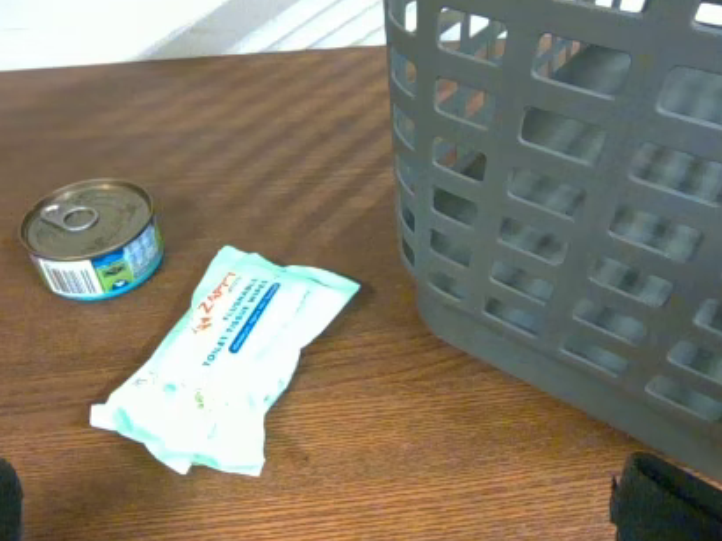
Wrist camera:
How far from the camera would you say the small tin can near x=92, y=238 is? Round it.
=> Approximately 31 cm.
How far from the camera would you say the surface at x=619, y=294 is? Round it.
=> Approximately 21 cm.
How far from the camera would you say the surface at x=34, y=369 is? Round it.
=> Approximately 28 cm.
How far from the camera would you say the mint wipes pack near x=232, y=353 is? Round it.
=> Approximately 26 cm.
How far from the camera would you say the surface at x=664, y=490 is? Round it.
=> Approximately 8 cm.
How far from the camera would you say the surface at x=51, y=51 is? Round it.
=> Approximately 55 cm.
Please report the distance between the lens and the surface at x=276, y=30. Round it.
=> Estimated at 57 cm.
